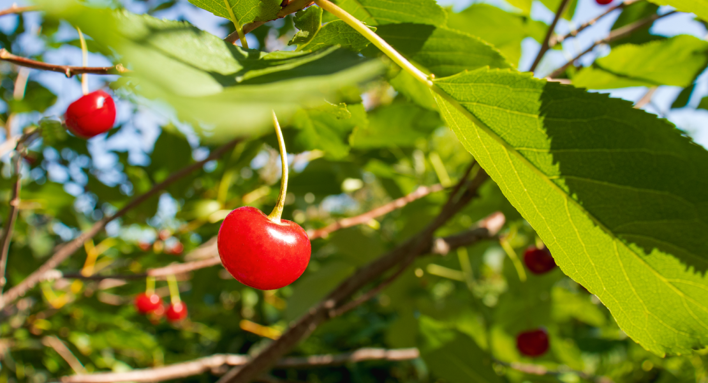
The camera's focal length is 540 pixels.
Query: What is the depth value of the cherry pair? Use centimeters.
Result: That's 40.9 cm.
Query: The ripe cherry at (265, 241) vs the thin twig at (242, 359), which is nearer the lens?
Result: Should be the ripe cherry.
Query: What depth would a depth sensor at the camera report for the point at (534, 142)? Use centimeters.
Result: That's 13.5 cm.
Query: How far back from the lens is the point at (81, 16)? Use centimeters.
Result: 8.7 cm.
